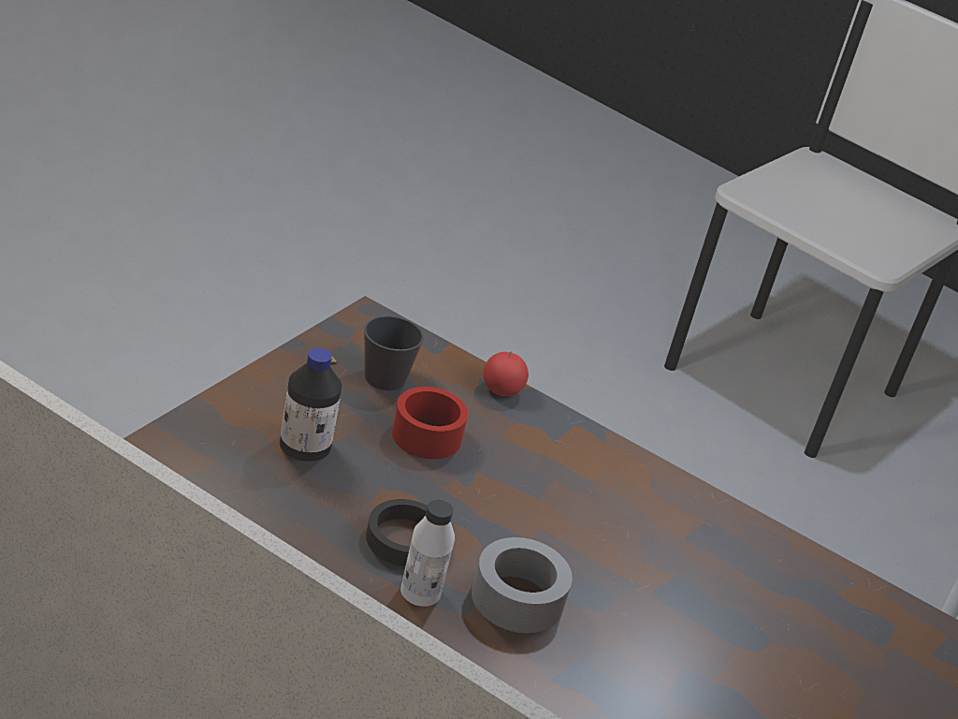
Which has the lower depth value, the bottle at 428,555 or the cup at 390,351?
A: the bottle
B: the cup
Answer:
A
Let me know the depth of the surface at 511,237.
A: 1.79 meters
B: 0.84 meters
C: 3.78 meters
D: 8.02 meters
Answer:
C
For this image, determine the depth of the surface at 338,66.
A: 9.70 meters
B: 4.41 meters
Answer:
B
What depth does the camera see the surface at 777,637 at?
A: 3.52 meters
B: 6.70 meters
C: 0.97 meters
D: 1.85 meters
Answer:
D
